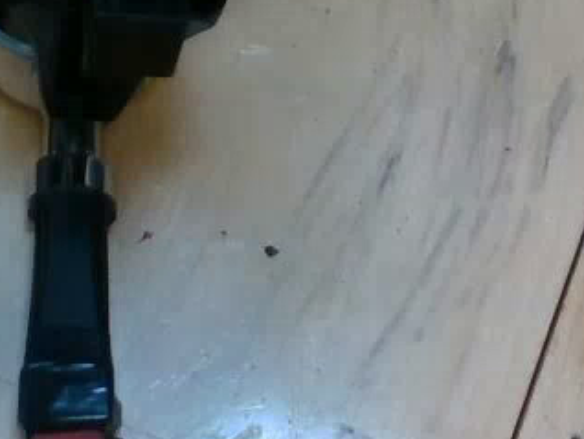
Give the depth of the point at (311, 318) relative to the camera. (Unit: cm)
33.5
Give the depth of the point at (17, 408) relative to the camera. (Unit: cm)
31.4
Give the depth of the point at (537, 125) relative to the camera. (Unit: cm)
36.8
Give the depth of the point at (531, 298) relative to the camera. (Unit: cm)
34.5
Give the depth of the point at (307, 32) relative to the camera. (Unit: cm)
37.1
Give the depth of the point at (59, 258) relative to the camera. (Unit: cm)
30.9
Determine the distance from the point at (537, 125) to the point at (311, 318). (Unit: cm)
10.0
